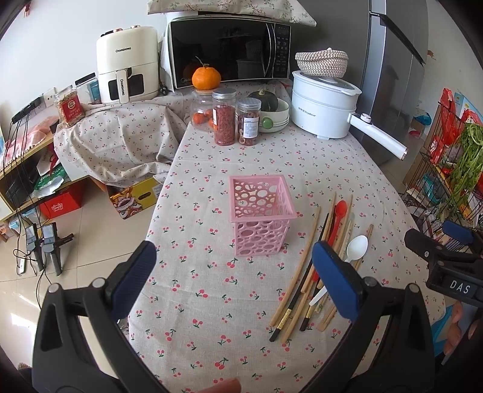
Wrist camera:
How wide is the pink perforated utensil holder, for grasping purposes? Reply in plain English. Edge to edge, the pink perforated utensil holder spans 76 millimeters.
Give me the range from the camera to the white spoon near (358, 246). Reply in plain English. The camera is separated from the white spoon near (358, 246) by 256 millimeters.
The white electric pot near (322, 109) and the pink perforated utensil holder near (262, 210): distance? Reply in plain English. The vector from the white electric pot near (322, 109) to the pink perforated utensil holder near (262, 210) has a length of 369 millimeters.
Is it the white electric pot near (322, 109) or the pink perforated utensil holder that's closer to the camera? Reply in plain English. Looking at the white electric pot near (322, 109) and the pink perforated utensil holder, what sits nearer the lens is the pink perforated utensil holder.
